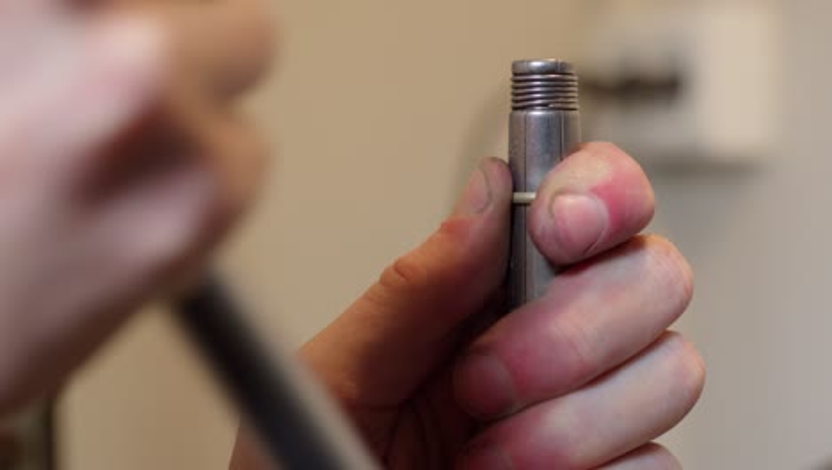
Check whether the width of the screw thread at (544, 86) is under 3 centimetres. Yes
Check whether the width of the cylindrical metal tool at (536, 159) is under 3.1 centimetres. Yes
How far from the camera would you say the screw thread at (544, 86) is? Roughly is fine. About 35 centimetres
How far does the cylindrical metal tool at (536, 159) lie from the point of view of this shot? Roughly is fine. About 36 centimetres
